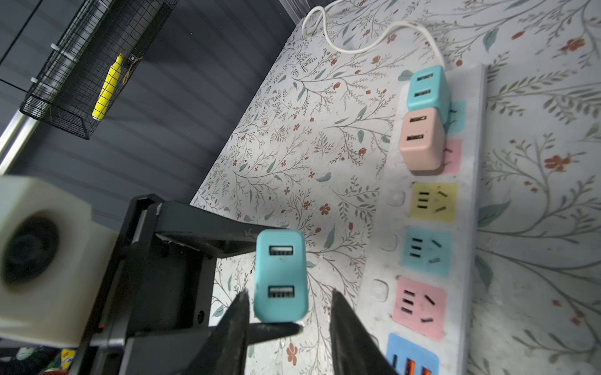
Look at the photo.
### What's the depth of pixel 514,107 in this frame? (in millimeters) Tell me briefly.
The depth at pixel 514,107 is 201mm.

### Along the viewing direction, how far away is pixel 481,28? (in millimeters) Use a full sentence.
The distance between the camera and pixel 481,28 comes out to 255mm.

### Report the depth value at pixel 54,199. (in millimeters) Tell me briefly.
The camera sees pixel 54,199 at a depth of 75mm.

